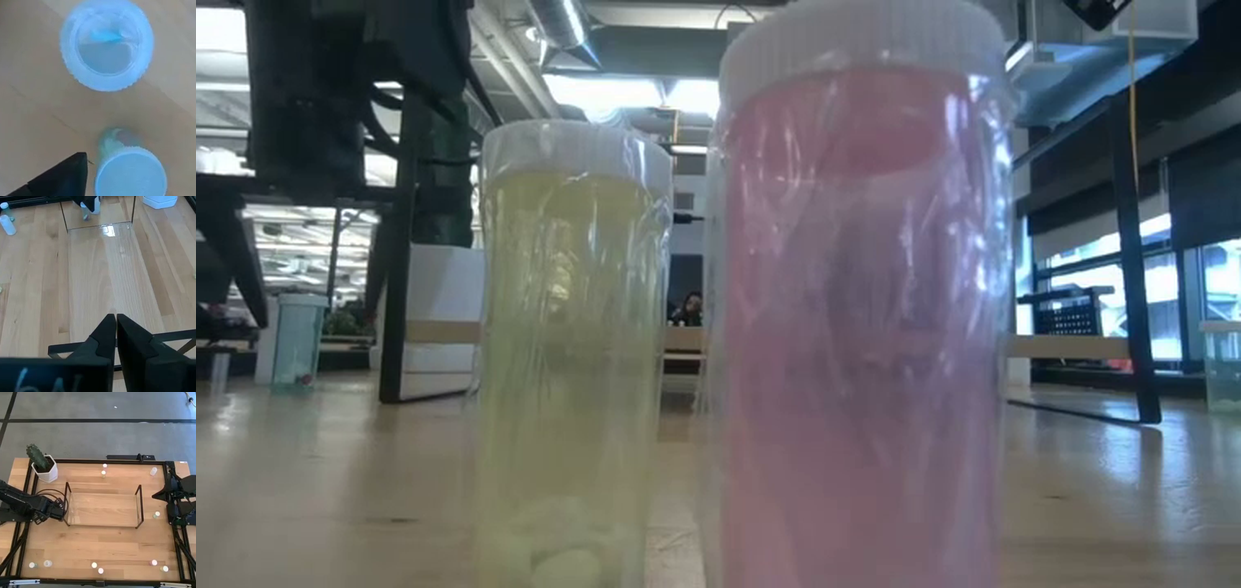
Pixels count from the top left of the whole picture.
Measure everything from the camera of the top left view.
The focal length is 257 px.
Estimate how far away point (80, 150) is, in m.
0.151
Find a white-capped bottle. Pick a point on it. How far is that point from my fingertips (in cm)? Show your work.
Where the fingertips would meet: pixel (147, 164), depth: about 11.0 cm
White-capped bottle: pixel (131, 183), depth: about 9.1 cm
Ahead = object depth - fingertip depth = 9.1 - 11.0 = -1.9 cm
Right of the fingertips: about -0.7 cm
Down from the fingertips: about 0.4 cm
Straight-line distance = sqrt(ahead^2 + right^2 + down^2) = sqrt((-1.9)^2 + (-0.7)^2 + 0.4^2) = 2.1 cm
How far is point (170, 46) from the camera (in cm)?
14.7
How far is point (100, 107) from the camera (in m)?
0.149
